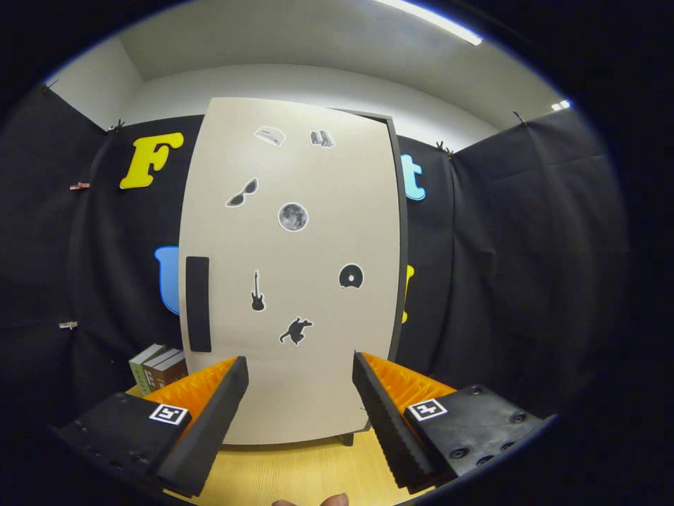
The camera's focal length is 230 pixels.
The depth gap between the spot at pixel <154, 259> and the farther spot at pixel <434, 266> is five hundred seventeen millimetres.
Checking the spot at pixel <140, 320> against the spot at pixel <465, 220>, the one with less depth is the spot at pixel <140, 320>.
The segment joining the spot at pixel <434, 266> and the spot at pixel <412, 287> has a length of one hundred eighty-one millimetres.
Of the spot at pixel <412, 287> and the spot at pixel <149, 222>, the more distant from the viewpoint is the spot at pixel <412, 287>.
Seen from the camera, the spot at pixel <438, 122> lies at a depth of one thousand two hundred fifty-six millimetres.
